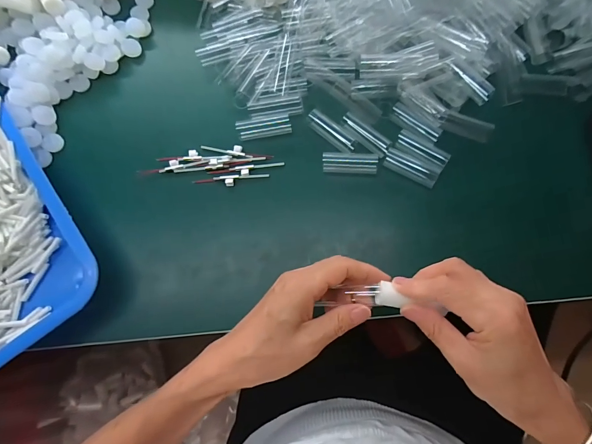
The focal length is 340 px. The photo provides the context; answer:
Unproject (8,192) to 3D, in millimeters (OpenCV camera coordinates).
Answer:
(-291, -30, 384)

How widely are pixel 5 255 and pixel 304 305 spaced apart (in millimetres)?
319

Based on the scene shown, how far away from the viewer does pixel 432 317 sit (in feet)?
0.825

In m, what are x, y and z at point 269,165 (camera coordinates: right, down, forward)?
(-0.027, -0.062, 0.378)

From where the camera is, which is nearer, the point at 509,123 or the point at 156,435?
the point at 156,435

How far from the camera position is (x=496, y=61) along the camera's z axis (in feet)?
1.124

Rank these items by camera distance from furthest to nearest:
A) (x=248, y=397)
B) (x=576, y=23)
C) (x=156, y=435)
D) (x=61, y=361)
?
(x=61, y=361) > (x=248, y=397) > (x=576, y=23) > (x=156, y=435)

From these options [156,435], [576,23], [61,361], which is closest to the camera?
[156,435]

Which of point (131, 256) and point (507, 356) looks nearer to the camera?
point (507, 356)

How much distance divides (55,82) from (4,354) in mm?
297

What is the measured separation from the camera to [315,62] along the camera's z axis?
368 millimetres

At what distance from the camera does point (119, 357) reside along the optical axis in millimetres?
926

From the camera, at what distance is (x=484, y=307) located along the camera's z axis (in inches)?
8.40

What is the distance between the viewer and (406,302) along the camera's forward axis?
0.263 m

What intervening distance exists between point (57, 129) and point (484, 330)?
1.594ft

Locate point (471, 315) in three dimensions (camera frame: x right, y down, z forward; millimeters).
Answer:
(120, 64, 219)

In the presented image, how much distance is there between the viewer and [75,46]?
42.2cm

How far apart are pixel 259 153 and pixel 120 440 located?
0.910 ft

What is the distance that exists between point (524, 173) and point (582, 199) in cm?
6.7

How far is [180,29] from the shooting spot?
0.456 meters

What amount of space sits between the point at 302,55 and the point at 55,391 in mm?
1052

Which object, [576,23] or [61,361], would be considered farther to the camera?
[61,361]

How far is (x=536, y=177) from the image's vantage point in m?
0.368
